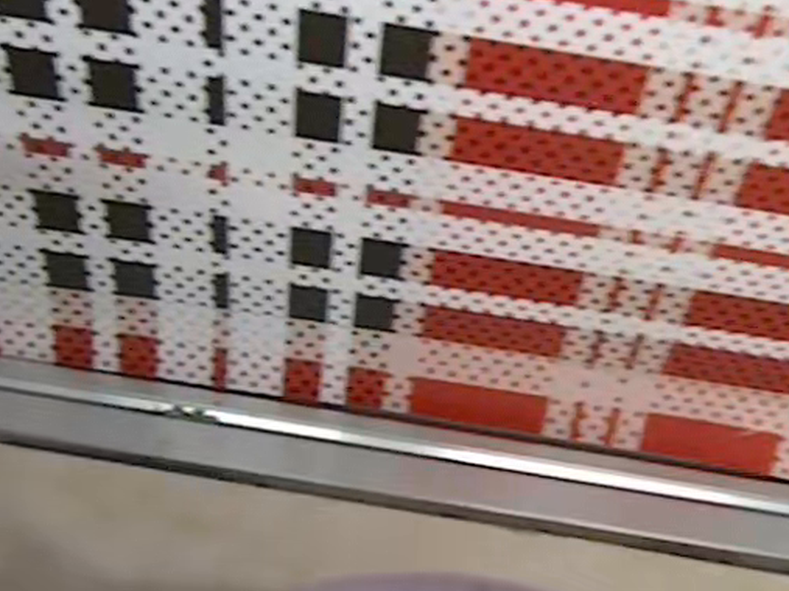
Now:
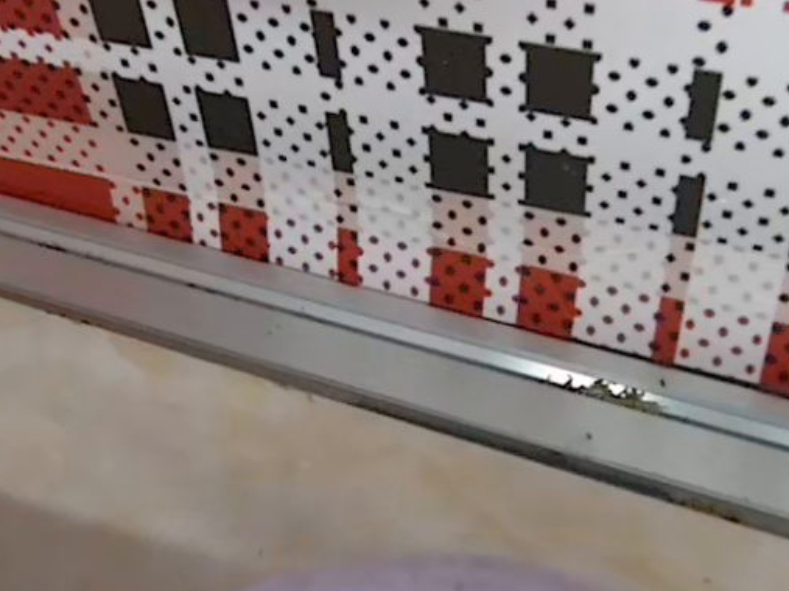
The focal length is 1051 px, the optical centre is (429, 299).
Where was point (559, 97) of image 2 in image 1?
[130, 229]
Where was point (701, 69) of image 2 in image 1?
[215, 214]
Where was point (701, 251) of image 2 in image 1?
[233, 317]
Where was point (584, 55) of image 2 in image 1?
[142, 206]
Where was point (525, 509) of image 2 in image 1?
[123, 496]
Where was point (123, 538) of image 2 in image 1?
out of view
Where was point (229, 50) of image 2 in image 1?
out of view
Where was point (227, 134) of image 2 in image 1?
out of view
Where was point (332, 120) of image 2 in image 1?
out of view
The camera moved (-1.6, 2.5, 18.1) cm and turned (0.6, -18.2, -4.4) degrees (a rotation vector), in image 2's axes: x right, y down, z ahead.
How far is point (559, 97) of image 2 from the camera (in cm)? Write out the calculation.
Match in image 1: (130, 229)
Lens distortion: small, but non-square pixels can throw off triangulation
Depth ≈ 29.5 cm
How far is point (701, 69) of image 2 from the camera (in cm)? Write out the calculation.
Match in image 1: (215, 214)
Lens distortion: small, but non-square pixels can throw off triangulation
Depth ≈ 27.4 cm
